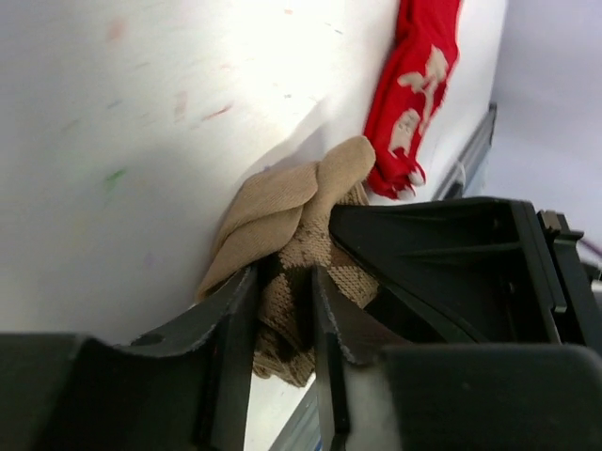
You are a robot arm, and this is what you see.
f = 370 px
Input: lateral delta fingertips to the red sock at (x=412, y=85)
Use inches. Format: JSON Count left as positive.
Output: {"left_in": -3.0}
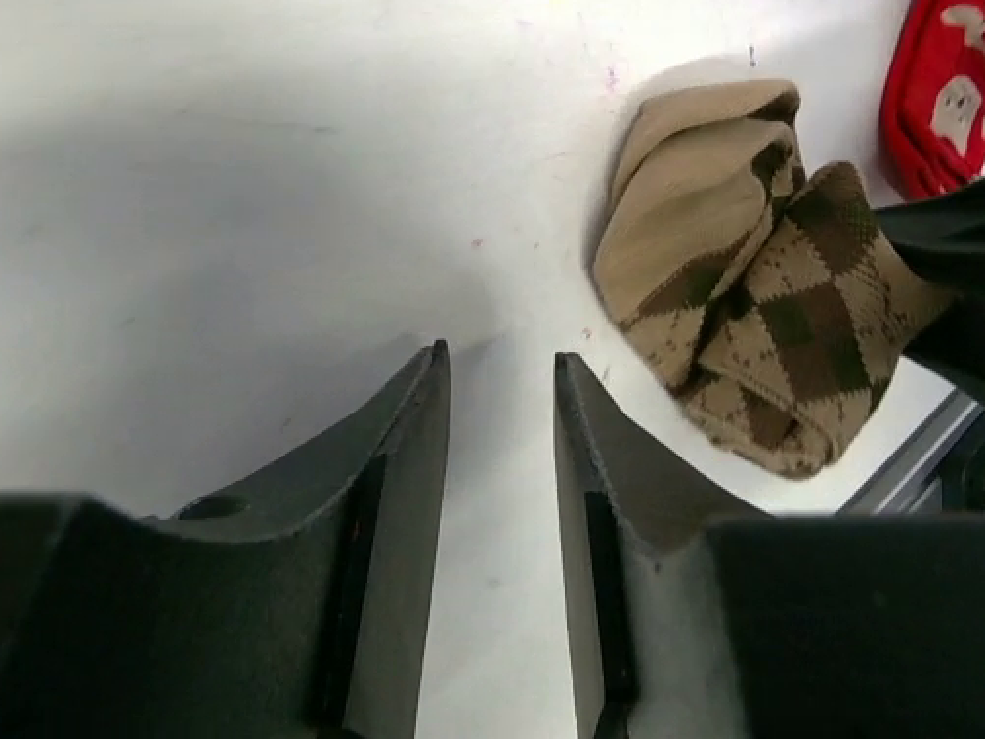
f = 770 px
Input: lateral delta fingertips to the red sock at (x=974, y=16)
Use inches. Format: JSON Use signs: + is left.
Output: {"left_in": -7.0}
